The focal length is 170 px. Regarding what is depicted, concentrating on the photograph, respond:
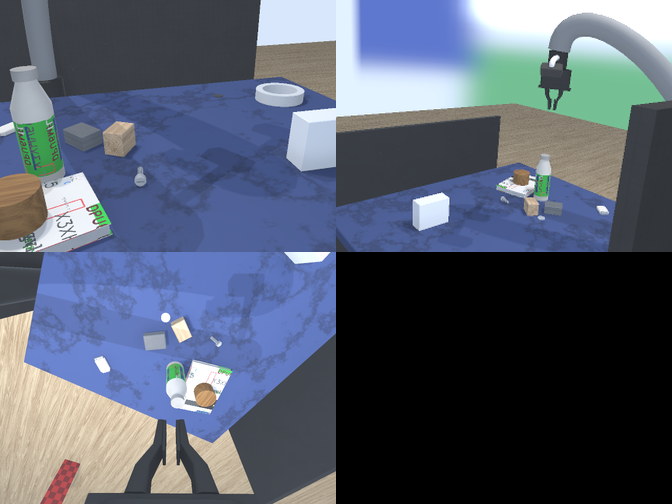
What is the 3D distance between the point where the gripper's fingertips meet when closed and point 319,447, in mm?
576

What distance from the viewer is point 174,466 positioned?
189.1 centimetres

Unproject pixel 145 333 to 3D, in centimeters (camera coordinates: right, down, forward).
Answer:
(-5.9, -11.6, 43.8)

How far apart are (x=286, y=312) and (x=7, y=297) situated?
706 millimetres

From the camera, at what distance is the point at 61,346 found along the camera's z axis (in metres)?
0.46

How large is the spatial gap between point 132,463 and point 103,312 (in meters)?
1.82

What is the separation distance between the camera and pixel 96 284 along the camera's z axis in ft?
1.26

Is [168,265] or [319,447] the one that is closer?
[168,265]

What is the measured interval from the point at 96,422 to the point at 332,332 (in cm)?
162.0

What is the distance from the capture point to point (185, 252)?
353 millimetres

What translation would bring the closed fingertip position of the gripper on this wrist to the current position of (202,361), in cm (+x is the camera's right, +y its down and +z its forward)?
(9.5, -9.1, 33.3)

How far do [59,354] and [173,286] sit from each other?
351mm

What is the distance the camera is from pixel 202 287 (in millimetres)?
387

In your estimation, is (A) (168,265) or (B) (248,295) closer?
(A) (168,265)

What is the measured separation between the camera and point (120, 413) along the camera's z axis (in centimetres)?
147.7

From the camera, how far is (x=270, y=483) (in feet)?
1.85

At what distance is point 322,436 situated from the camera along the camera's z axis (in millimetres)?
498

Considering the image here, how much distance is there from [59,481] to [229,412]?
186.5cm

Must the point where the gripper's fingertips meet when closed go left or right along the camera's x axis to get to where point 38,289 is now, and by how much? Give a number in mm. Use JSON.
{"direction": "left", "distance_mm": 299}

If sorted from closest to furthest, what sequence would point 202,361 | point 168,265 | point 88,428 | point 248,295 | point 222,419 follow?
point 168,265 → point 248,295 → point 202,361 → point 222,419 → point 88,428

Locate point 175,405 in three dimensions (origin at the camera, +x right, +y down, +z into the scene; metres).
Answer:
(0.018, 0.060, 0.366)

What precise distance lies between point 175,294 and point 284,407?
1.888ft

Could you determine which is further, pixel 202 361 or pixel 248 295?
pixel 202 361

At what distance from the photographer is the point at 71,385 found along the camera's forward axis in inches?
52.29

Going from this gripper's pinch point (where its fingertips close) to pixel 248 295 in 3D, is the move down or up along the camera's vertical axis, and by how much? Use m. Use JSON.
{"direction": "up", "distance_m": 0.236}

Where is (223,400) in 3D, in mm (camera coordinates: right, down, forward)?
(182, 75, 557)

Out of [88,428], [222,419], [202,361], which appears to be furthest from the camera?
[88,428]
